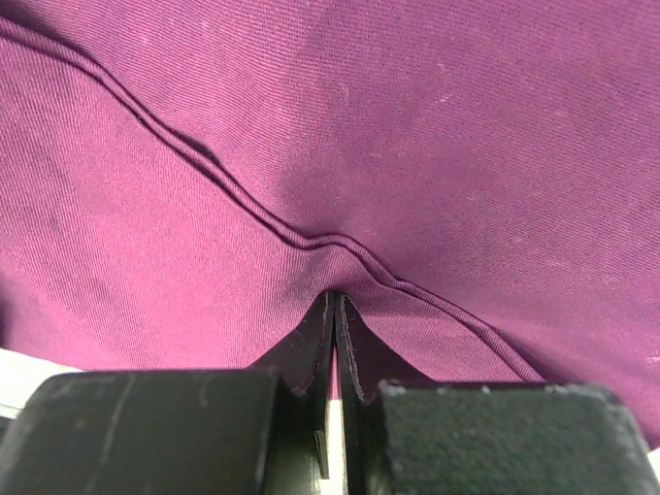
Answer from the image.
Is pixel (397, 290) or is pixel (157, 355) the farther one from the camera?
pixel (157, 355)
Based on this photo, what's the distance between pixel (510, 144) and pixel (278, 298)? Use inches. Leave out the unit.
3
Can you tell if pixel (187, 205) is closer to the camera than pixel (631, 237)?
no
I want to know how far pixel (631, 234) is from the camera. Use inches. Leave out the unit.
4
which one is more distant pixel (510, 144) or pixel (278, 298)
pixel (278, 298)
What is the Euclidean distance between pixel (397, 290) and pixel (187, 205)? Use inches. Leave out the unit.
3
